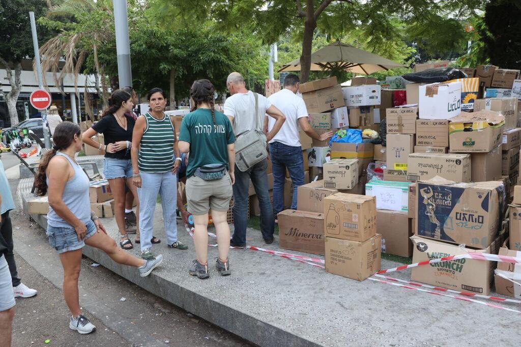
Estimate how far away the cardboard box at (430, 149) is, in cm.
491.0
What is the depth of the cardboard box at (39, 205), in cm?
692.2
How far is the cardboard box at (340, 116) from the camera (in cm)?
672.7
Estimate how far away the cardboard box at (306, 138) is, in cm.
637.5
